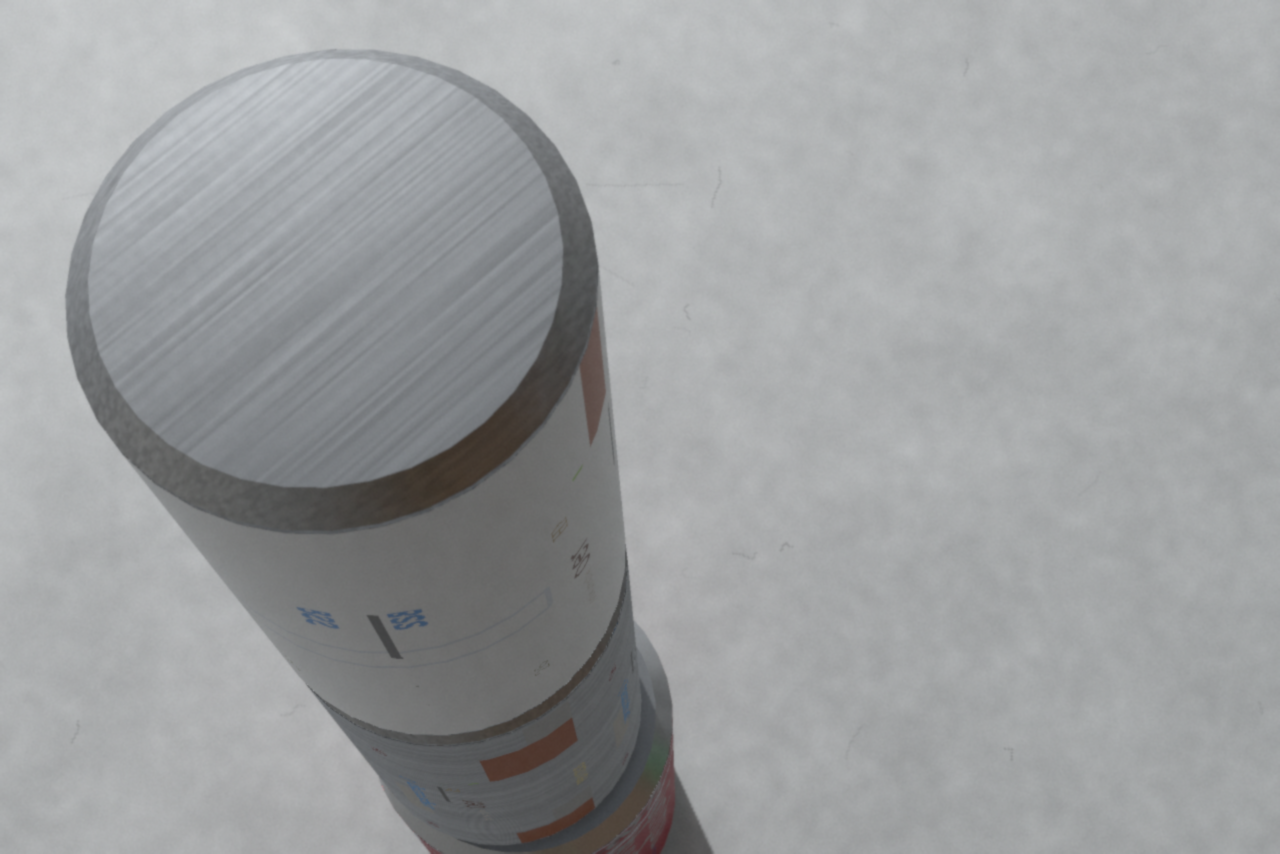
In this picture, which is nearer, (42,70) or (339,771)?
(339,771)

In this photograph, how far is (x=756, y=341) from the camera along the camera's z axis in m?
0.612

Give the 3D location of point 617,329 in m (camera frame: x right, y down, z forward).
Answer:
(-0.007, -0.032, 0.615)

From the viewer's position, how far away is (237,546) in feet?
0.772

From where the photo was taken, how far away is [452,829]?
16.90 inches

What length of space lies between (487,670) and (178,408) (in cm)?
8.7

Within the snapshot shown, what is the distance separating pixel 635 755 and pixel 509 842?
37 mm

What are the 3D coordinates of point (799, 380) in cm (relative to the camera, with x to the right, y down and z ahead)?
(5.1, -1.5, 60.7)

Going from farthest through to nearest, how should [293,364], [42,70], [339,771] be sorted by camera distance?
[42,70] → [339,771] → [293,364]

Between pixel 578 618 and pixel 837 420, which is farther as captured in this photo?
pixel 837 420

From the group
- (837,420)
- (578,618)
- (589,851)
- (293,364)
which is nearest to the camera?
(293,364)

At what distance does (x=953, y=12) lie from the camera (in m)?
0.655

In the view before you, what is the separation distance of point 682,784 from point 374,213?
0.356 metres

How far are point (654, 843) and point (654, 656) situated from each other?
0.257 ft

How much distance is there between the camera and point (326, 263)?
23.1 centimetres

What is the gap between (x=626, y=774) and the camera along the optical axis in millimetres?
452

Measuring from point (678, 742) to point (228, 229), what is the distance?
35.8 cm

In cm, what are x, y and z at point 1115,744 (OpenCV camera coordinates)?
(14.1, 9.4, 56.2)

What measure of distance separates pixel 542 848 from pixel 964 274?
0.262 meters

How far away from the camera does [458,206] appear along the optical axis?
0.764 feet

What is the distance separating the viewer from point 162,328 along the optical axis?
0.748ft

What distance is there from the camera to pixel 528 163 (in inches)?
9.25

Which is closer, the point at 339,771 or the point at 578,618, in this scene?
the point at 578,618
